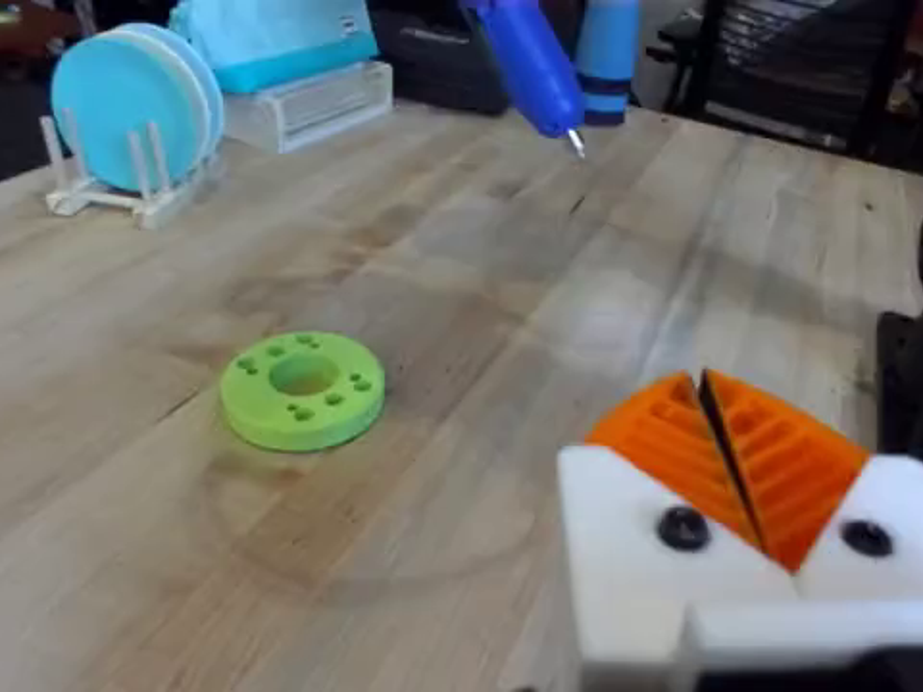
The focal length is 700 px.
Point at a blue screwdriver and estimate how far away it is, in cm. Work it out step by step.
Location: (552, 77)
Edge pixels: (507, 87), (566, 55)
Size in pixels = sqrt((566 - 507)**2 + (87 - 55)**2) = 67 px
True size ~ 4.0 cm
Depth = focal length * true size / size in pixels = 700 * 4.0 / 67 = 41.8 cm
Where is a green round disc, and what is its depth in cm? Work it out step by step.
Location: (304, 381)
Edge pixels: (222, 392), (383, 392)
Size in pixels = 383 - 222 = 161 px
True size ~ 8.6 cm
Depth = focal length * true size / size in pixels = 700 * 8.6 / 161 = 37.4 cm
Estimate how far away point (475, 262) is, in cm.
56.0
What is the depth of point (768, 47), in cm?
160.2
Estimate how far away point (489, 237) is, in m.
0.599
